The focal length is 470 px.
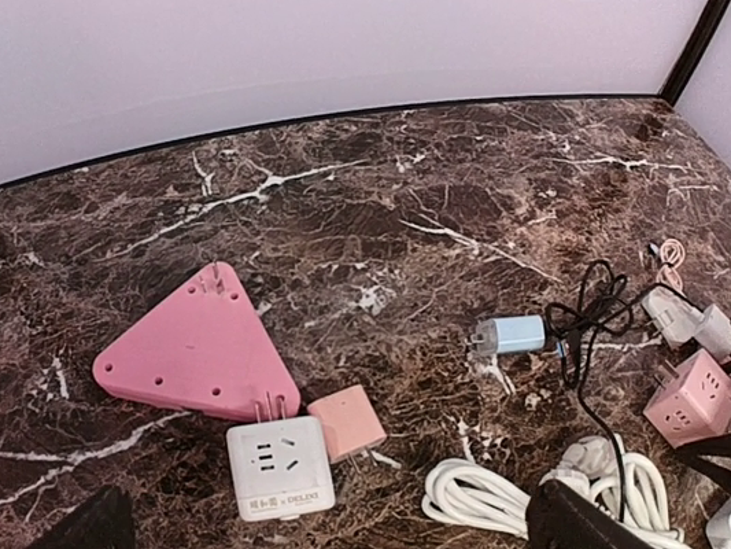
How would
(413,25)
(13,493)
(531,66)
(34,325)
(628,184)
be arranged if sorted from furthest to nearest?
(531,66)
(628,184)
(413,25)
(34,325)
(13,493)

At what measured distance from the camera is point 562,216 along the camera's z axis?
48.9 centimetres

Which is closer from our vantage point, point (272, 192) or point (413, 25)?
point (272, 192)

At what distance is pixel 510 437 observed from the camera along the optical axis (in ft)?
1.12

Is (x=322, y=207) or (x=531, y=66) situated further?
(x=531, y=66)

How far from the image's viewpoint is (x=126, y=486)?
27.8cm

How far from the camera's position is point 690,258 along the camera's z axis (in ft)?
1.60

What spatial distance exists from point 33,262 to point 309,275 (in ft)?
0.87

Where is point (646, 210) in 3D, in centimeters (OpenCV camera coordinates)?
(35.8, -7.9, 52.2)

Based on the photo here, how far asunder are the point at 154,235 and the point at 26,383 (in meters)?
0.18

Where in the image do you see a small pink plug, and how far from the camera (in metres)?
(347,422), 0.306 metres

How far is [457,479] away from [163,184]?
1.246 ft

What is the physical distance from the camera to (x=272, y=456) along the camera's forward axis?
0.25m

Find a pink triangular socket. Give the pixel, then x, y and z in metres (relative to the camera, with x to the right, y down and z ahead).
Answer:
(198, 349), at (-0.117, 0.053, 0.315)

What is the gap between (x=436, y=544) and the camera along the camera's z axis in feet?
0.95

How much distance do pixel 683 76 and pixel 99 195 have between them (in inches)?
39.09

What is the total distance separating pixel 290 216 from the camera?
437mm

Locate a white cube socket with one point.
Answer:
[280, 467]

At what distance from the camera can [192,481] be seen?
290 mm

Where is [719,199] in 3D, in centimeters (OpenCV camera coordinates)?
(54.1, -11.0, 57.3)
